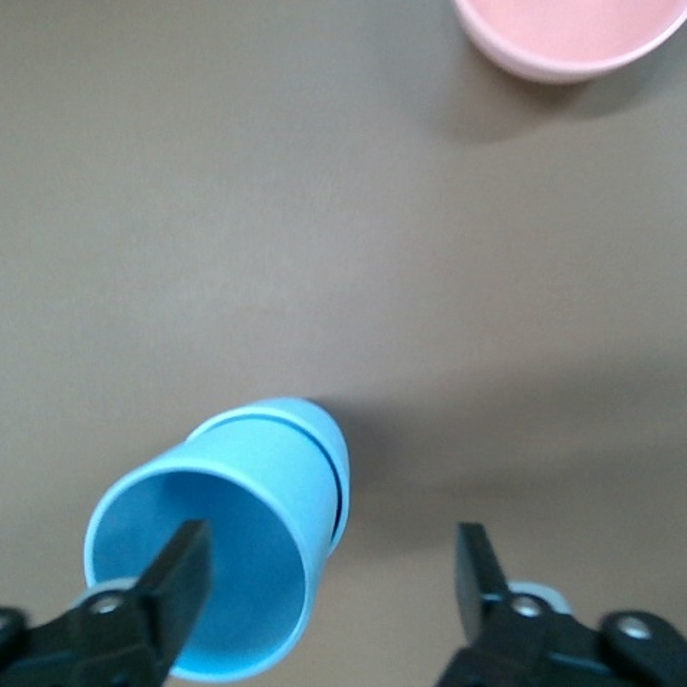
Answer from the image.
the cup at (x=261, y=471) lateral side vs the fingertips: left
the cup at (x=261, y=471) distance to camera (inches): 7
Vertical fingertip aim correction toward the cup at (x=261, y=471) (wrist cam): up
